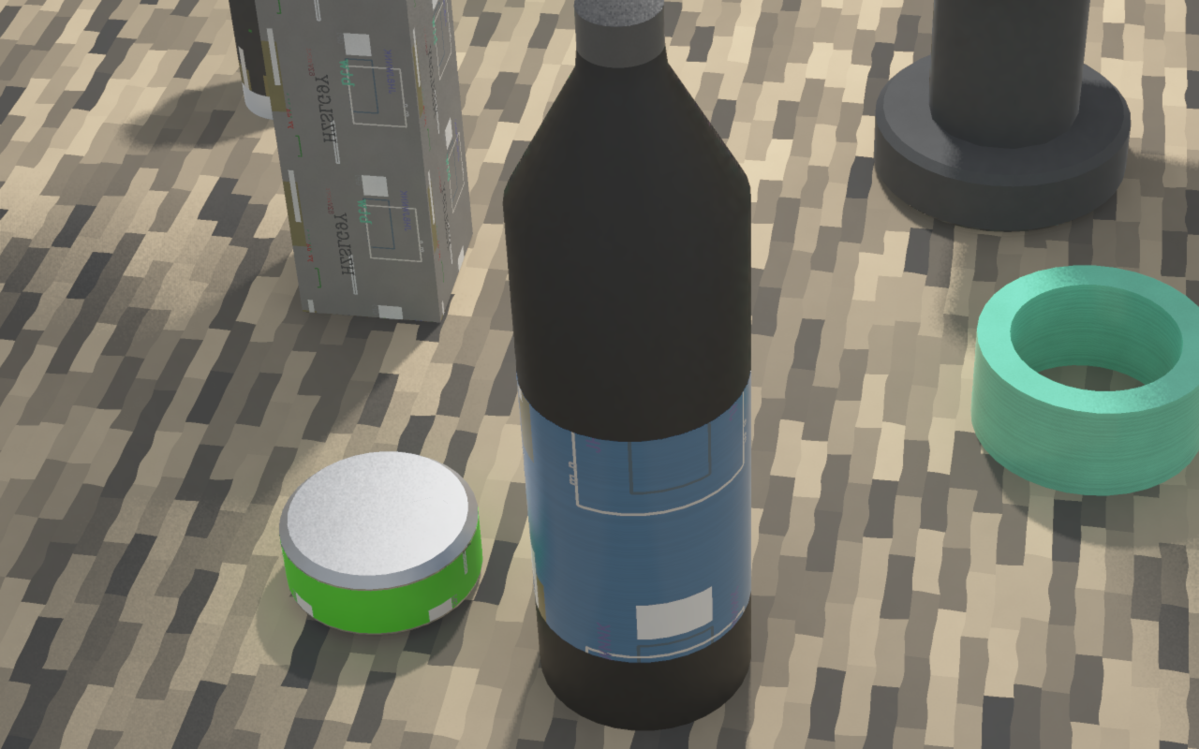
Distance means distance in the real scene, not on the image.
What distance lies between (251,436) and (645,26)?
395 millimetres

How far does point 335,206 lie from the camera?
1.128m

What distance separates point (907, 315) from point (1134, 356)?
0.113m

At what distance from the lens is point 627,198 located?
0.801 metres

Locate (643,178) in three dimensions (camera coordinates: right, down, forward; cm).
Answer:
(1.5, -6.6, 80.0)

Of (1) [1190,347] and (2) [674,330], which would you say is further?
(1) [1190,347]

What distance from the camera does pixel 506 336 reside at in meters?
1.153

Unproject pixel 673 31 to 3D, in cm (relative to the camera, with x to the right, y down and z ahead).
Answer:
(4.2, -19.7, 136.2)

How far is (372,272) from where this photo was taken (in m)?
1.150

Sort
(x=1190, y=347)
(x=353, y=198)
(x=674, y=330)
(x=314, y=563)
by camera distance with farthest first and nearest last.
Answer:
(x=353, y=198) → (x=1190, y=347) → (x=314, y=563) → (x=674, y=330)

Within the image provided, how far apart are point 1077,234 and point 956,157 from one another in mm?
73

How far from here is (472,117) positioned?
130.2cm

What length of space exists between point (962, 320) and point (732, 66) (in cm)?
25.6

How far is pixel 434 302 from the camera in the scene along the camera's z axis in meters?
1.155

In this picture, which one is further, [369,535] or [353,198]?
[353,198]

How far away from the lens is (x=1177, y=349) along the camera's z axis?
1.067m

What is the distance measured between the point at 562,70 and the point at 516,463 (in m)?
0.330

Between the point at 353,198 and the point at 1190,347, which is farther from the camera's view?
the point at 353,198

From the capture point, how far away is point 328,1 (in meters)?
1.054

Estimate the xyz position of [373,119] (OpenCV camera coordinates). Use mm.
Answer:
(-104, -117, 1091)

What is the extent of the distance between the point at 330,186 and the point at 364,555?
21.2cm

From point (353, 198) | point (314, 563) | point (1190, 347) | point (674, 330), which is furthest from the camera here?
point (353, 198)

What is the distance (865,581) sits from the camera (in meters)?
1.015
